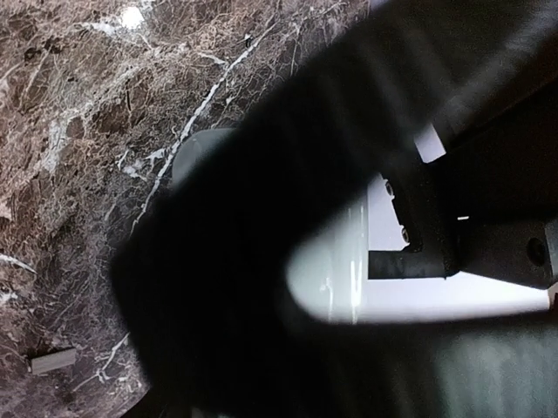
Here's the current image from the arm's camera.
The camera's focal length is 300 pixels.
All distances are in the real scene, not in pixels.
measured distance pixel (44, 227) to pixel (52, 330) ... 11.4cm
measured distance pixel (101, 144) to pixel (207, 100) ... 11.3cm
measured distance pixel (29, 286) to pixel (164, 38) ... 24.0cm
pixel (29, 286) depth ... 19.2cm
